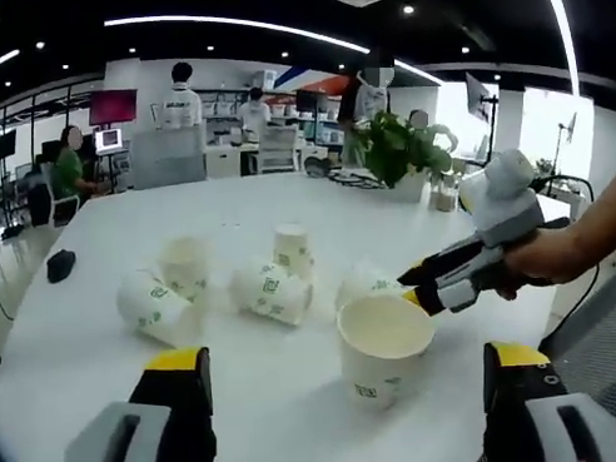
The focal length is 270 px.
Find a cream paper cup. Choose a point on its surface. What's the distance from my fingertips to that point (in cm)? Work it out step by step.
Where the fingertips would meet: pixel (341, 326), depth ≈ 12.4 cm
Cream paper cup: pixel (292, 249), depth ≈ 34.6 cm
Ahead = object depth - fingertip depth = 34.6 - 12.4 = 22.2 cm
Right of the fingertips ≈ -7.0 cm
Down from the fingertips ≈ -1.7 cm
Total distance = √(ahead² + right² + down²) = √(22.2² + (-7.0)² + (-1.7)²) = 23.3 cm
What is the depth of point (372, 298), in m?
0.216
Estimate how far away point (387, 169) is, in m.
0.852
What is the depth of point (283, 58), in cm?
507.6
